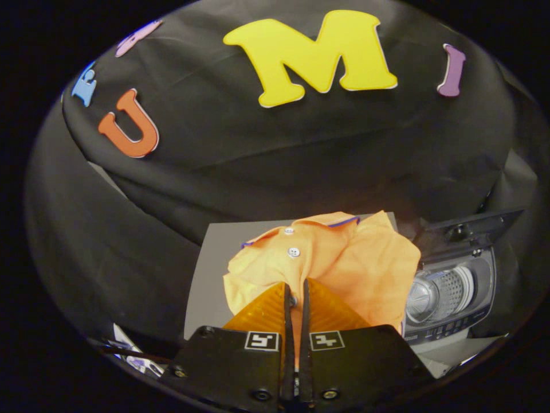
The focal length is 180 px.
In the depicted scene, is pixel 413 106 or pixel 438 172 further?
pixel 438 172

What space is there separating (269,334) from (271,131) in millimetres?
559

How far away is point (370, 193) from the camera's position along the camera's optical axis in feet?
2.44

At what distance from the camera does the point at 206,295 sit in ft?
0.91

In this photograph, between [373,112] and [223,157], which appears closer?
[373,112]

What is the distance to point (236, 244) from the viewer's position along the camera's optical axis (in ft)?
1.12

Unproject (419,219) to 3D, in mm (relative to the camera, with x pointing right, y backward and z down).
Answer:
(903, -902, 96)

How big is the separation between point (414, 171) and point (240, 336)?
33.81 inches

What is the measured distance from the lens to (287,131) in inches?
20.16

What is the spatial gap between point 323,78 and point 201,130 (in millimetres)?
400

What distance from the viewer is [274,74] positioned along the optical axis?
33.5 centimetres

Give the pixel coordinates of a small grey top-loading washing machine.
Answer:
(451, 299)

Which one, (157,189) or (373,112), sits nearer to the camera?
(373,112)

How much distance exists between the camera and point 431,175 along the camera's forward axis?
0.61 m

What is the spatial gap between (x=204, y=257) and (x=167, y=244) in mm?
706

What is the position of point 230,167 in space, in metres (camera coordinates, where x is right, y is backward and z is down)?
(-0.173, -0.671, -0.166)

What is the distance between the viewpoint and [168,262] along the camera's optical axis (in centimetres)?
83.2

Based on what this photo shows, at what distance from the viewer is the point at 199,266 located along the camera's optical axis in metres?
0.33

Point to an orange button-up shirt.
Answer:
[340,258]
